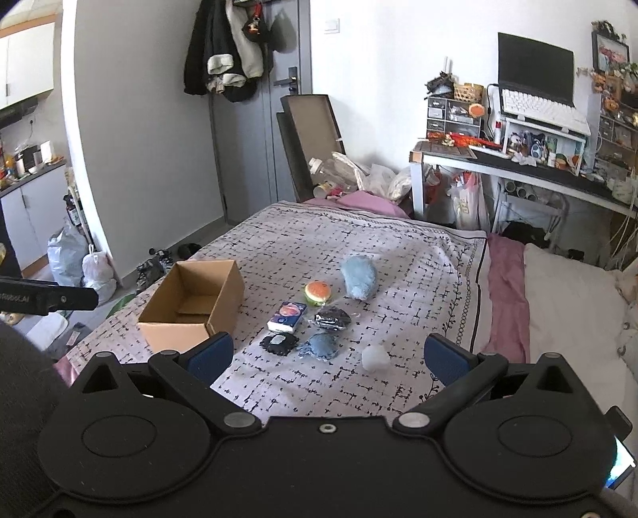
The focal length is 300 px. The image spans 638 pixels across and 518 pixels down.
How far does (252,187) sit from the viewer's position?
185.2 centimetres

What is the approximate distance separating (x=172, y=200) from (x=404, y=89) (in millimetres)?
1458

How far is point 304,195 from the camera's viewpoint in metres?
1.221

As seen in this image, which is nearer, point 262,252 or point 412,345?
point 412,345

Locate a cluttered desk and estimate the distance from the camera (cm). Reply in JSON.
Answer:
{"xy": [518, 159], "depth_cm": 81.5}

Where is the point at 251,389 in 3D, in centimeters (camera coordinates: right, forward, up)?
(-12.3, 43.4, -20.3)

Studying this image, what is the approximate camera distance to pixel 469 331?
52.4 cm

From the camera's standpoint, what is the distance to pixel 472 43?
0.877m

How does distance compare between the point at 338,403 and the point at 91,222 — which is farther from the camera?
the point at 91,222

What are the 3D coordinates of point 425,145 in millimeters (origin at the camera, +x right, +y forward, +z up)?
(343, 950, 410)

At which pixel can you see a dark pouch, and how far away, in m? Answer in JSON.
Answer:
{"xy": [331, 320], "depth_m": 0.518}

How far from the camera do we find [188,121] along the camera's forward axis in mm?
1570

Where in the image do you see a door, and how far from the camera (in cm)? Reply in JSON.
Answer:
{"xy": [255, 132], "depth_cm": 163.4}

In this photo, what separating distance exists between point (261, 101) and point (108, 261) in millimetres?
1281

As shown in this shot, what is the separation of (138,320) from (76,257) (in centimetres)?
134.2

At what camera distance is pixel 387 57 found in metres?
1.091

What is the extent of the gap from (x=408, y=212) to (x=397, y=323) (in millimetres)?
706

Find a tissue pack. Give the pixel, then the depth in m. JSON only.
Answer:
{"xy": [287, 316], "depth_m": 0.550}

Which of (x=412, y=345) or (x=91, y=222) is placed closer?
(x=412, y=345)

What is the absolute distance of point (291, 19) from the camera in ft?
3.828

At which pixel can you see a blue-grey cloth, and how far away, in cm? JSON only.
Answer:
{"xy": [321, 346], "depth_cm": 49.1}

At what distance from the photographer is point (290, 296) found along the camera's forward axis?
640 millimetres

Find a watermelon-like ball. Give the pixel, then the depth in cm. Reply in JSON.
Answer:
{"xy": [318, 293], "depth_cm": 60.1}
